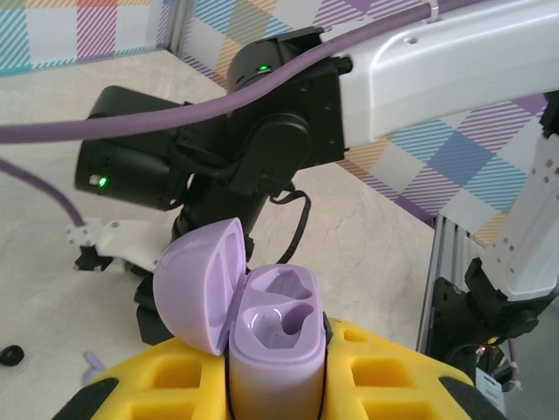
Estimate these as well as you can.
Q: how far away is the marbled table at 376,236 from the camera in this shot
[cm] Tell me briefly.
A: The estimated depth of the marbled table at 376,236 from the camera is 60 centimetres.
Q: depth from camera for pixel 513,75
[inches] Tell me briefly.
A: From the lens, pixel 513,75 is about 7 inches away.
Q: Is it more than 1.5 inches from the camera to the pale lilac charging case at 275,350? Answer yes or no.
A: Yes
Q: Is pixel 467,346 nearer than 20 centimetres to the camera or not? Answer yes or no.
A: No
